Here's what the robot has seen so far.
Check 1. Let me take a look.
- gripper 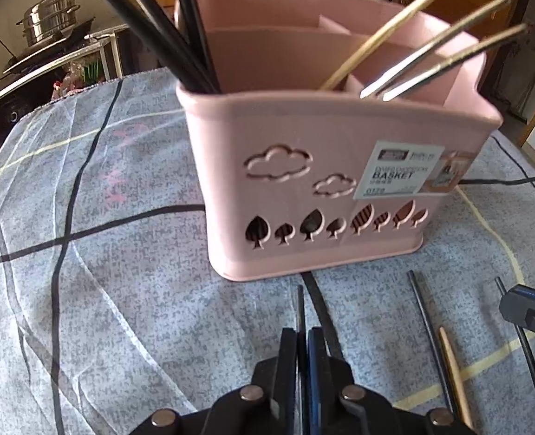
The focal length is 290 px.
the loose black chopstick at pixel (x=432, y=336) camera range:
135mm.
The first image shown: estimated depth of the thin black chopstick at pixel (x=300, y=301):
148mm.
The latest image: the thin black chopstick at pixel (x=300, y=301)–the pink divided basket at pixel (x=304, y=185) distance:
65mm.
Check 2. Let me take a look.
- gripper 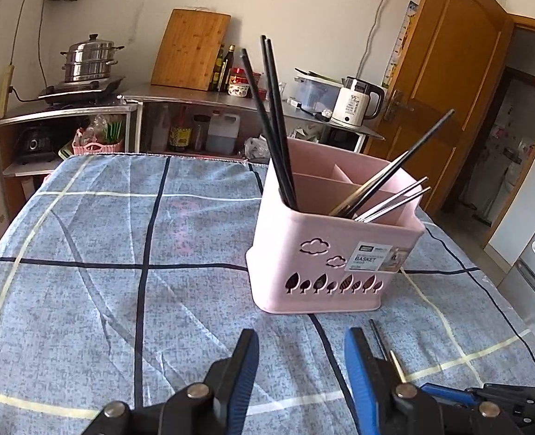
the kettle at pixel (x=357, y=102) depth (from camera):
1190mm.
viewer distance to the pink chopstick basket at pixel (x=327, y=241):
231mm.
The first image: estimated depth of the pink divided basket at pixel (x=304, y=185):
119mm.
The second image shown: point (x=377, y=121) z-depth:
1377mm.
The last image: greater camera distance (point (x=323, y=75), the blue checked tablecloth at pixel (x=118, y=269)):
Point (x=323, y=75).
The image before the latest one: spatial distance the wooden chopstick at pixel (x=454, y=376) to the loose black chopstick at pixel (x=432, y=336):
29mm.
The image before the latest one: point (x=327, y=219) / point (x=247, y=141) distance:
65mm.
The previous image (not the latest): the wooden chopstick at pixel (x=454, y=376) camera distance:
118mm.
